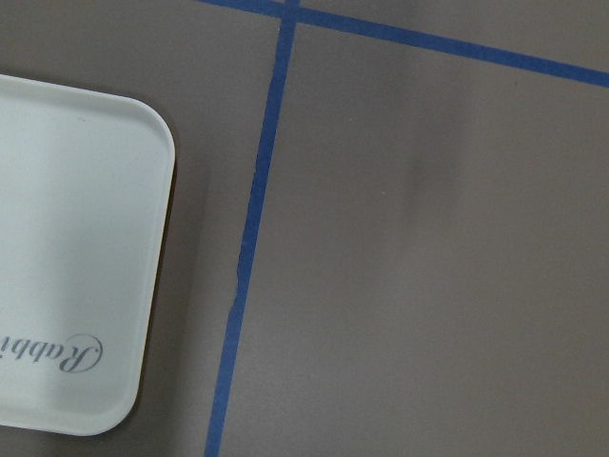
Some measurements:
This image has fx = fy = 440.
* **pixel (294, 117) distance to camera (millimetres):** 298
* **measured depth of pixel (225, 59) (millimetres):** 294
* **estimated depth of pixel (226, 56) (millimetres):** 293
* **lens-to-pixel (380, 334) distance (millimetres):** 311
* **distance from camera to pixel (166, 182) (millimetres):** 292
